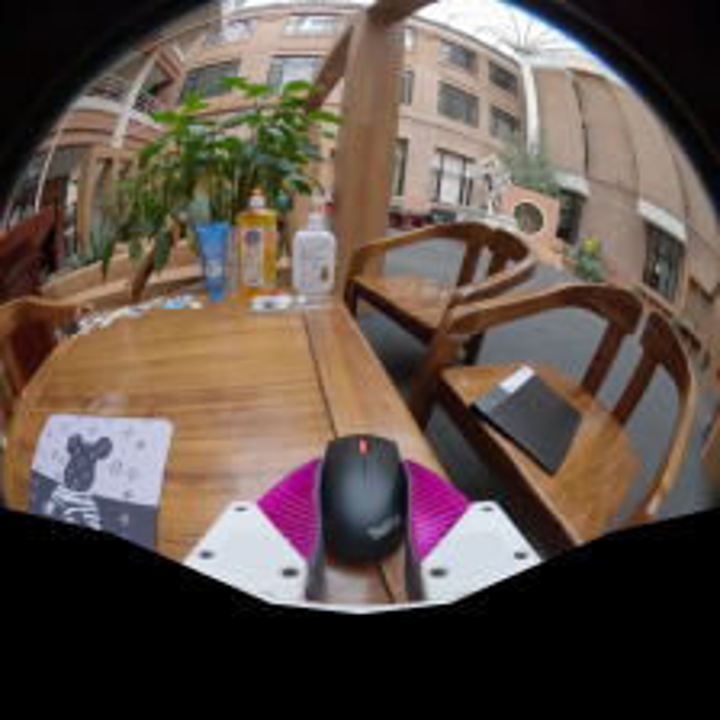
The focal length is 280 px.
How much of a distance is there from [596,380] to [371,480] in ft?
3.038

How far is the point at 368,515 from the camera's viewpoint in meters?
0.129

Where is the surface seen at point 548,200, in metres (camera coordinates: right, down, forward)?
(5.107, -4.309, 5.380)

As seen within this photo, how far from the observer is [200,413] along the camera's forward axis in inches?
10.36

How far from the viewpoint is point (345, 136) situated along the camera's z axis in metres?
1.238

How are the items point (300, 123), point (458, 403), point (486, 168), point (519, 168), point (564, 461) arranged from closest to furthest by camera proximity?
1. point (564, 461)
2. point (458, 403)
3. point (300, 123)
4. point (486, 168)
5. point (519, 168)

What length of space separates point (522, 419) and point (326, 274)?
0.513m

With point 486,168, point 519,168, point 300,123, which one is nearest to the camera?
point 300,123

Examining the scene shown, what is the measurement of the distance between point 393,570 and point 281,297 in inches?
18.89

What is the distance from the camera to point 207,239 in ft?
1.480

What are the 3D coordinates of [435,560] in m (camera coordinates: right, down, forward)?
(0.024, 0.064, 0.070)

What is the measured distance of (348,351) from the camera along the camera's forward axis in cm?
39.4

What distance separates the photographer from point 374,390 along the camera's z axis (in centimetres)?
32.5

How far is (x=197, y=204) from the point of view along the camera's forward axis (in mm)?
621

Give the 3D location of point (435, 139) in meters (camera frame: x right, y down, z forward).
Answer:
(2.003, -5.849, 5.551)

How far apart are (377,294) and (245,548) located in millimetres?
1077

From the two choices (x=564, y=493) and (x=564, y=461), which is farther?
(x=564, y=461)

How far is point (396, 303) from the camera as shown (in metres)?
1.013

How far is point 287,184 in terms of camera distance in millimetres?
848

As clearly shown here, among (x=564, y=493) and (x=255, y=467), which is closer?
(x=255, y=467)

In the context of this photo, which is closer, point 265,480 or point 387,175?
point 265,480

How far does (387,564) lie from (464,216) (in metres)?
6.577

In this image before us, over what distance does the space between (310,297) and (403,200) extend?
7238 millimetres
